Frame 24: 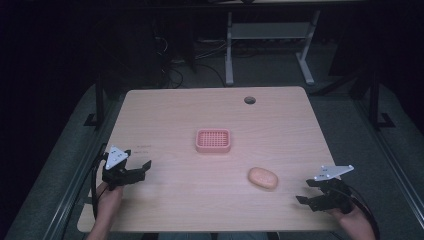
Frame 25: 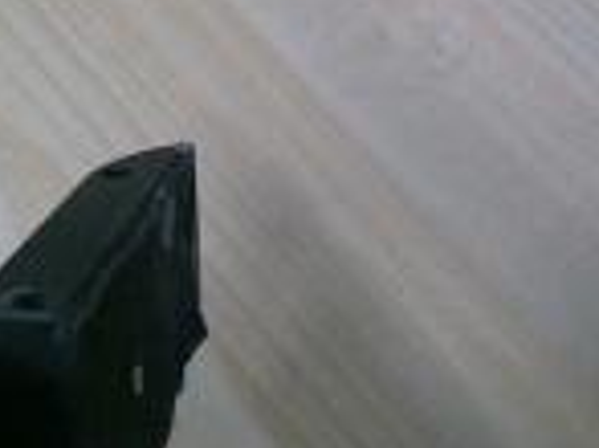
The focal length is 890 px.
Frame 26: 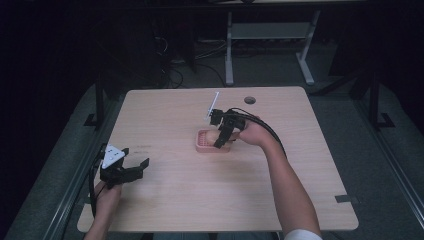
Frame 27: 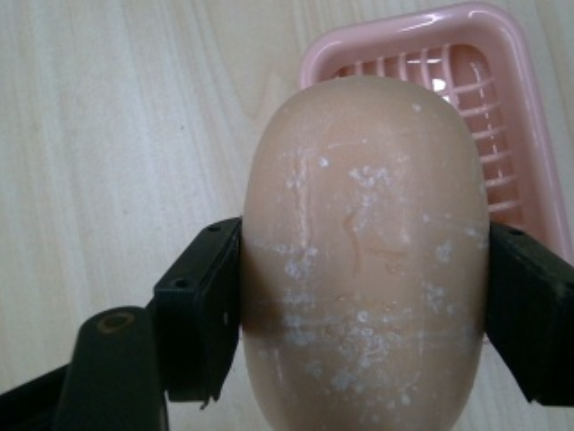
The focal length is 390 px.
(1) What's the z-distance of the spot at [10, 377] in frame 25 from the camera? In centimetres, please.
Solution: 6.9
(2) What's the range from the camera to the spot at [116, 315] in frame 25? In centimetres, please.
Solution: 7.6
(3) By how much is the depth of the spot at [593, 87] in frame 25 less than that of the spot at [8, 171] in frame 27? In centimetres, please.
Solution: 5.9
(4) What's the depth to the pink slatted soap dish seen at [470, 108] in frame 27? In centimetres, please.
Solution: 14.2
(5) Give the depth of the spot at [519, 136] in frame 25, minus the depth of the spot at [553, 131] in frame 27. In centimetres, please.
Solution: -3.2
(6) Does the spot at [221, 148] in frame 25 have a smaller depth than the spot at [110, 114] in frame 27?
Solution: yes
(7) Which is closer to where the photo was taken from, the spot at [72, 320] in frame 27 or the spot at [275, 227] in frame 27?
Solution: spot at [275, 227] in frame 27
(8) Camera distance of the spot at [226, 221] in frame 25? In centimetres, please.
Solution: 13.0
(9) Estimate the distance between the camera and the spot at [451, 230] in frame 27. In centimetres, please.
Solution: 6.7
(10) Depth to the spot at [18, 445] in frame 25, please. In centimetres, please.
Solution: 7.1
